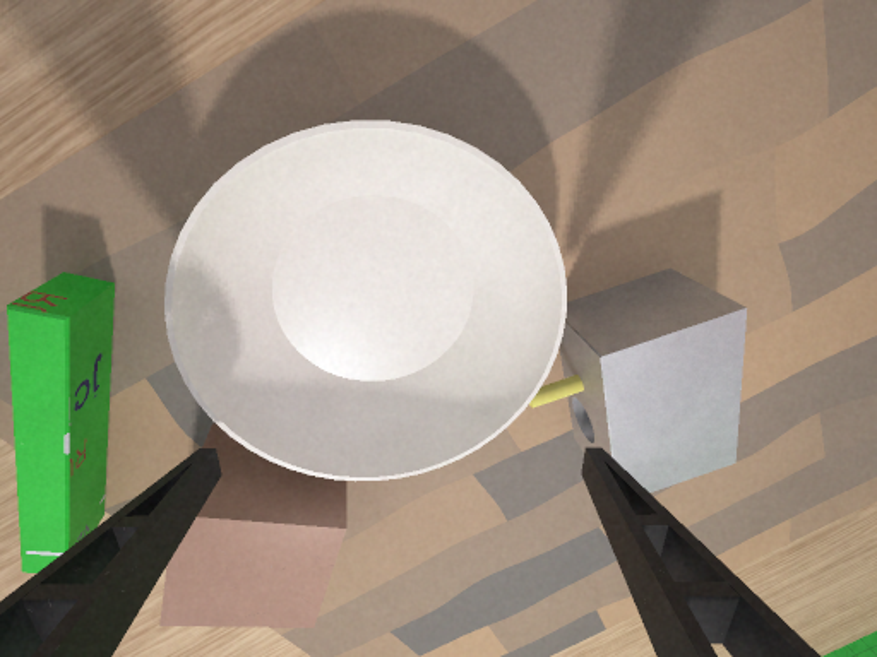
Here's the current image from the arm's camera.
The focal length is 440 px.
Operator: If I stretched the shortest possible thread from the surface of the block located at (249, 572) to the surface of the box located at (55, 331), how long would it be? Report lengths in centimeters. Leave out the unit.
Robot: 3.5
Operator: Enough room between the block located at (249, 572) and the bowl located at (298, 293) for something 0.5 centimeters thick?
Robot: yes
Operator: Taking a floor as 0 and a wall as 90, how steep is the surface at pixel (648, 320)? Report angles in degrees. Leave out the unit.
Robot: 90
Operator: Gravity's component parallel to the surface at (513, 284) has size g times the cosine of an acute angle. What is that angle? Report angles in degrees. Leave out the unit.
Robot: 41
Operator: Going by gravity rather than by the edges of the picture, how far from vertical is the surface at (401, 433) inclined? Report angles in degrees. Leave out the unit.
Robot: 35
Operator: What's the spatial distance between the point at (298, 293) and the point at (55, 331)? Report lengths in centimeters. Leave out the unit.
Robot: 6.7
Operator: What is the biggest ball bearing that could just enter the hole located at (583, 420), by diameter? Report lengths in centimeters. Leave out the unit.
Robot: 2.0
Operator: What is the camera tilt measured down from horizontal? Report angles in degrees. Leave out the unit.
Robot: 62
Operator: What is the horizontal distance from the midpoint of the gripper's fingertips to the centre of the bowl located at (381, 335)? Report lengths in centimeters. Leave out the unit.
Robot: 3.0
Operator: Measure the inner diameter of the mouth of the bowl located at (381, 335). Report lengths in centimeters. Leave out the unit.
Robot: 11.4
